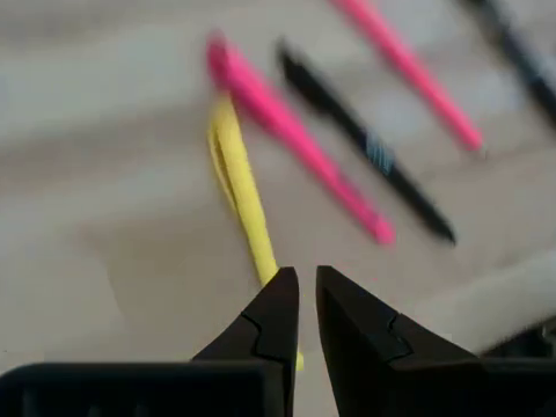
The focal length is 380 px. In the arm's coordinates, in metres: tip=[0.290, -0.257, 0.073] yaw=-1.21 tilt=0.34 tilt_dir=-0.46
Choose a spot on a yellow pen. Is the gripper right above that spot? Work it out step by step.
Yellow pen: pixel (238, 190)
Going straight down, the gripper lands at: (249, 233)
Gap right in the picture ≈ -0.005 m
Gap up in the picture ≈ 0.021 m
Picture right, in the arm's axes = (cos(yaw), sin(yaw)) = (cos(-1.21), sin(-1.21)) = (0.353, -0.936)
Picture up, in the arm's axes = (-sin(yaw), cos(yaw)) = (0.936, 0.353)
Move = gap right * picture right + gap up * picture up = -0.005 * (0.353, -0.936) + 0.021 * (0.936, 0.353) = (0.018, 0.012) m
New position = tip + move = (0.290, -0.257) + (0.018, 0.012) = (0.308, -0.245) m
Length of the move = sqrt(0.018^2 + 0.012^2) = 0.022 m
Lined up (within 0.02 m)? 0.022 >= 0.02, so no
